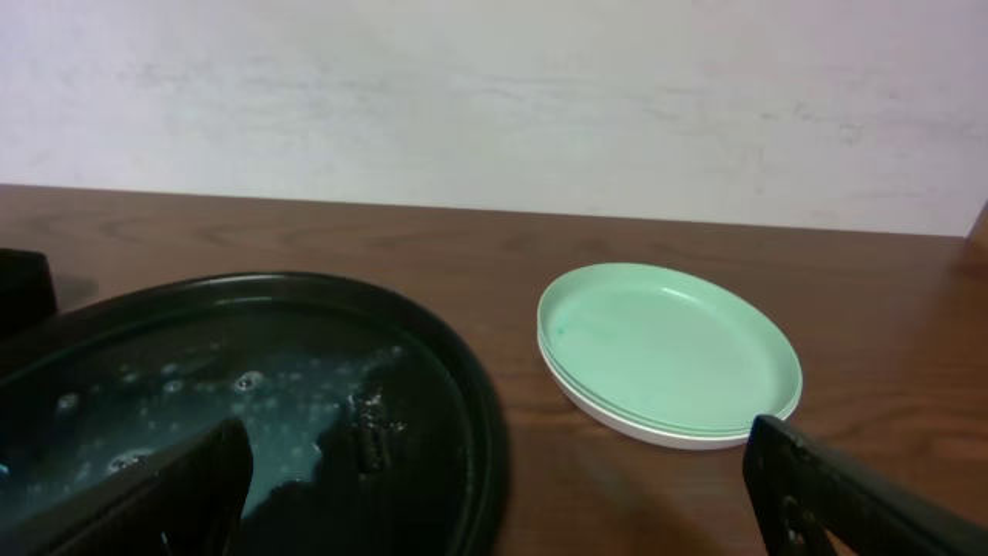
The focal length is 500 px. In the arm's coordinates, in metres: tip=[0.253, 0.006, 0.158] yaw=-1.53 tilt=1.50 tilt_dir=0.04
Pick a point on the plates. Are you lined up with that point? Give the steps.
Plates: at (666, 348)
Going straight down, the gripper lands: below the image
Error right in the image ≈ 0.134 m
Error up in the image ≈ 0.244 m
Image right, in the arm's axes = (cos(yaw), sin(yaw)) = (cos(-1.53), sin(-1.53)) = (0.041, -0.999)
Image up, in the arm's axes = (-sin(yaw), cos(yaw)) = (0.999, 0.041)
Move = error right × image right + error up × image up = 0.134 × (0.041, -0.999) + 0.244 × (0.999, 0.041) = (0.249, -0.124) m
Goal = tip + move = (0.253, 0.006) + (0.249, -0.124) = (0.502, -0.118) m
Length of the move = √(0.249² + (-0.124)²) = 0.278 m
Lined up (within 0.02 m)? 0.278 ≥ 0.02, so no
